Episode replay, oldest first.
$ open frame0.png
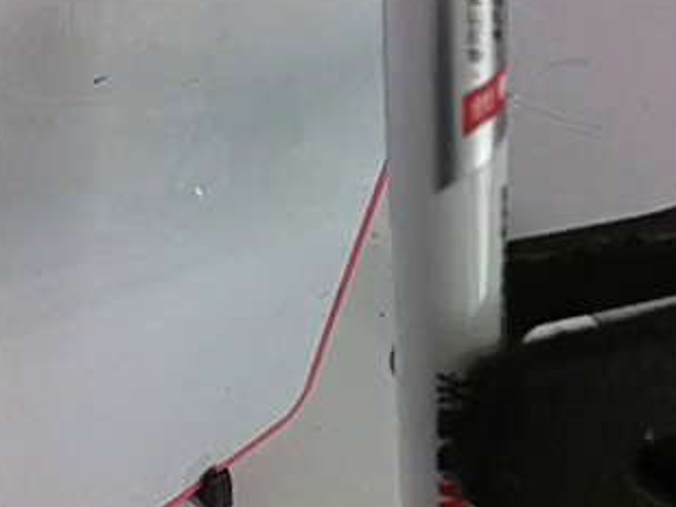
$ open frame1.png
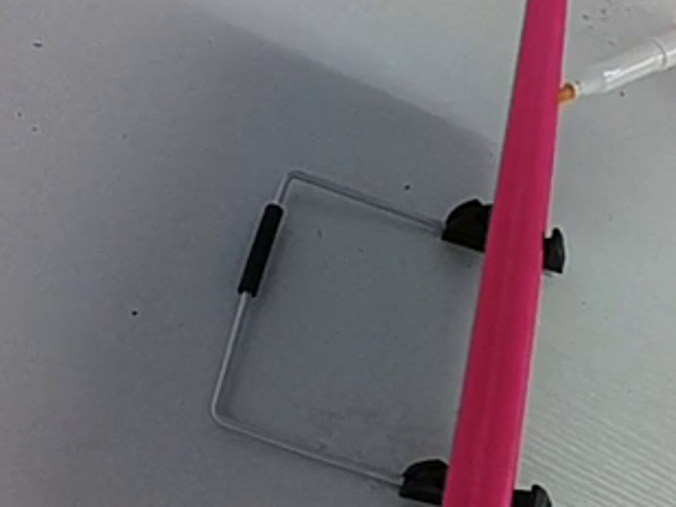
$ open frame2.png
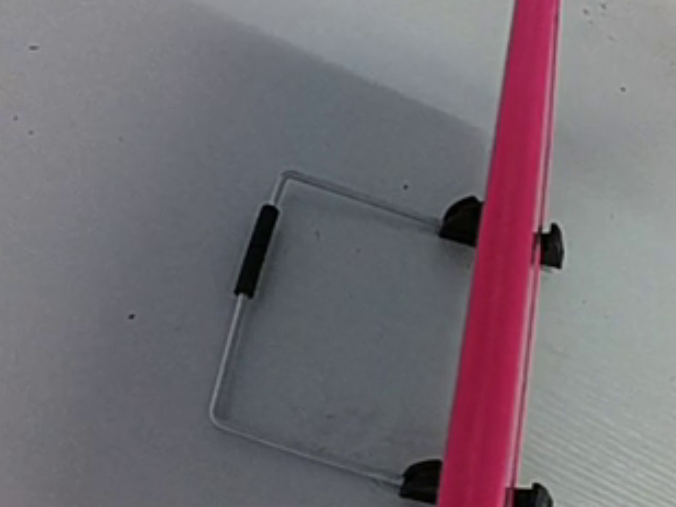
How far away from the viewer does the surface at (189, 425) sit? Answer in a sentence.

The estimated depth of the surface at (189, 425) from the camera is 34.9 cm.

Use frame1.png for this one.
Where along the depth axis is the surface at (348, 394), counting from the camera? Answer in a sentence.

The surface at (348, 394) appears at a camera distance of 37.3 cm.

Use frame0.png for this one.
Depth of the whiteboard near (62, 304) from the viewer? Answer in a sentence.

The whiteboard near (62, 304) lies at roughly 22.4 cm from the camera.

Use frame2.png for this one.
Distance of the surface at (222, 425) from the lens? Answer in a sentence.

From where the picture was taken, the surface at (222, 425) is about 35.1 cm away.

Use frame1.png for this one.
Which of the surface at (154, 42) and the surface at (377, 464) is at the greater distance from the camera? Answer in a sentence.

As for the surface at (154, 42) and the surface at (377, 464), the farther away is the surface at (154, 42).

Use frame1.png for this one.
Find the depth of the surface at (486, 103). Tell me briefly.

The camera depth at the surface at (486, 103) is 50.5 cm.

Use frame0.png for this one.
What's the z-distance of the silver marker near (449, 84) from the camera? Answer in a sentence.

Measured from the camera, the silver marker near (449, 84) is 5.6 cm away.

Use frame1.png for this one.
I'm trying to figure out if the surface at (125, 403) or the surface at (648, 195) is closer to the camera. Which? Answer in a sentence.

Of the surface at (125, 403) and the surface at (648, 195), the lower depth value goes to the surface at (125, 403).

